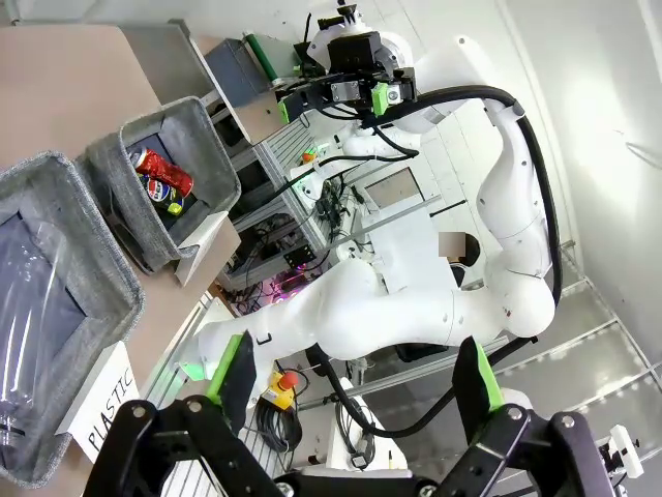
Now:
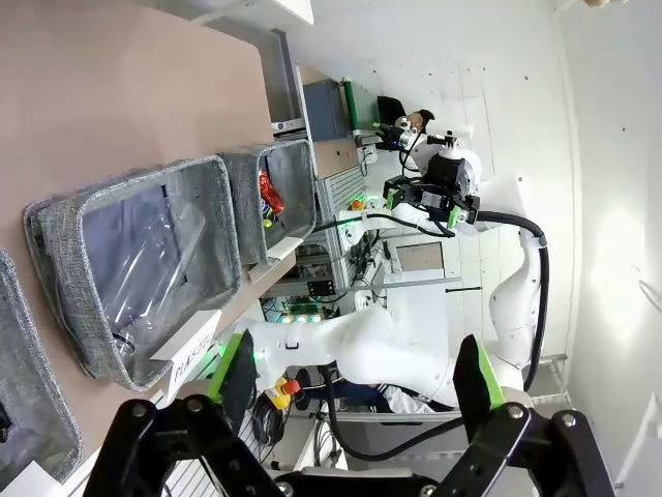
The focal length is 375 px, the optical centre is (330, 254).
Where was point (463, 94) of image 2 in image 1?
[384, 12]
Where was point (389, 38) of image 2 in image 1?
out of view
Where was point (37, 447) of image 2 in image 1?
out of view
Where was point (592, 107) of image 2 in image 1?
out of view
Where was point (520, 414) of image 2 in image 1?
on the gripper
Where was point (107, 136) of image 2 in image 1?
out of view
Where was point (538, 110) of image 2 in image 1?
out of view
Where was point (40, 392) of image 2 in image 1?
out of view
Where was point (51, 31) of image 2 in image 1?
out of view
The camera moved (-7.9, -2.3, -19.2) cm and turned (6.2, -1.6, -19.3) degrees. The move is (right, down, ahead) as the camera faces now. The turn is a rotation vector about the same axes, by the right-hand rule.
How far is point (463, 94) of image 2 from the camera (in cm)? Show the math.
Match in image 1: (384, 12)
Lens distortion: too large to triangulate
Estimated depth ≈ 320.0 cm
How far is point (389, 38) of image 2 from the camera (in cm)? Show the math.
Match in image 1: out of view, so can't triangulate
Estimated depth ≈ 314.2 cm
